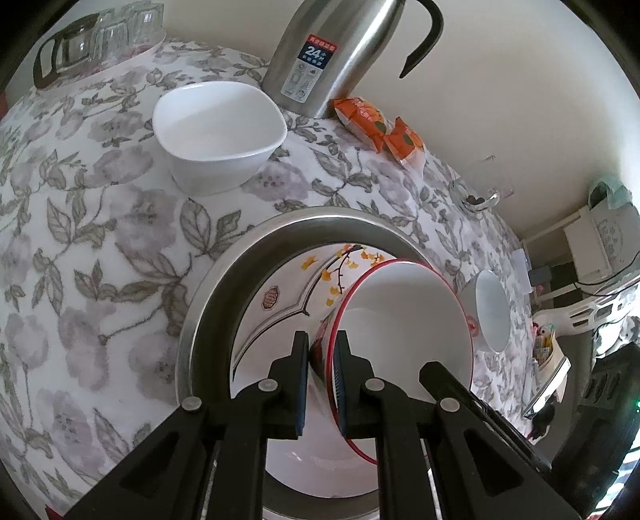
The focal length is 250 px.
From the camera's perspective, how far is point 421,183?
34.2cm

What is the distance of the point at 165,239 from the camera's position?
167mm

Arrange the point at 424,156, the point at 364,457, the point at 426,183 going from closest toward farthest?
the point at 364,457, the point at 424,156, the point at 426,183

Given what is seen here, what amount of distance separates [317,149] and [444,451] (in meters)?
0.301

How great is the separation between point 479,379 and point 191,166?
0.421 metres

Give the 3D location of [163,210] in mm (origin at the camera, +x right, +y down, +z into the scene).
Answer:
(-131, -54, 171)

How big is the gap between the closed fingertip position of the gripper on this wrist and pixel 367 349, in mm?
47

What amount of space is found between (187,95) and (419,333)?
0.911 ft

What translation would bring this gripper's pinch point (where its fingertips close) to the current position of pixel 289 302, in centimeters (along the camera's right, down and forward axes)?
(-1.8, -1.8, 2.5)

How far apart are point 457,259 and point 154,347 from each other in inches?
15.34

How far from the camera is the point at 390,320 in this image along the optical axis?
0.538 ft

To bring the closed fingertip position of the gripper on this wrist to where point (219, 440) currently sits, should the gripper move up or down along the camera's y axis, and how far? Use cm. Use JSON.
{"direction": "down", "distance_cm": 2.0}

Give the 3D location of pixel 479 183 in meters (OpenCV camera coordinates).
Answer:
(0.279, -0.160, 0.341)

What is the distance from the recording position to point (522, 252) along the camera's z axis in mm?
464

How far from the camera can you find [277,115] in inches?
7.10

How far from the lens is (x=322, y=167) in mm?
263

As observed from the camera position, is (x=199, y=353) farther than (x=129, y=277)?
No

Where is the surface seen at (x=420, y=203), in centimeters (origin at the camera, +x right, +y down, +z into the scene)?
(14.9, -10.7, 33.1)

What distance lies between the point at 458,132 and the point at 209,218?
0.509 metres

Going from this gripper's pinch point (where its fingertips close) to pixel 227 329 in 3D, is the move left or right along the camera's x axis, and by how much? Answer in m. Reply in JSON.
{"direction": "left", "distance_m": 0.047}

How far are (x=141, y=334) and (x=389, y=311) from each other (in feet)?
0.588

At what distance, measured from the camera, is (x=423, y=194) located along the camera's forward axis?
13.31 inches

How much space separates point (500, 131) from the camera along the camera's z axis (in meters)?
0.353

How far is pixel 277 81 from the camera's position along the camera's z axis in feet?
0.801

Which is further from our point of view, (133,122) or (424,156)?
(424,156)

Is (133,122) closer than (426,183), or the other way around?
(133,122)

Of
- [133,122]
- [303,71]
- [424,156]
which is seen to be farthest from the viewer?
[424,156]
